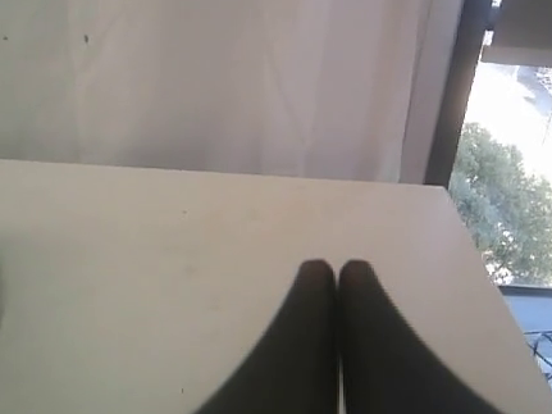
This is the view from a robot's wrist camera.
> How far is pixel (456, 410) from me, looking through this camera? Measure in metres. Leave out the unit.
0.071
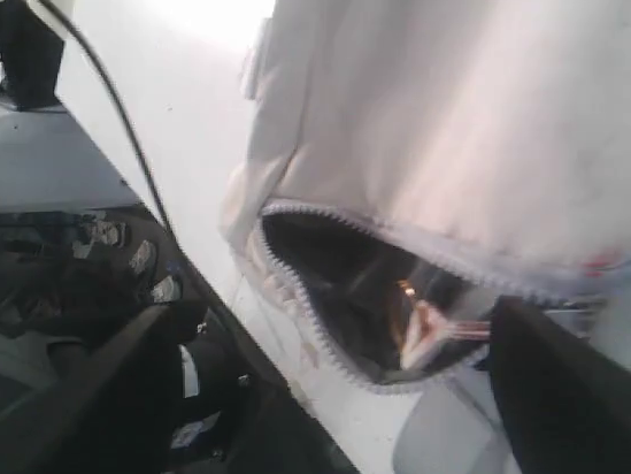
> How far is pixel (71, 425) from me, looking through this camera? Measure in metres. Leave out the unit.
0.079
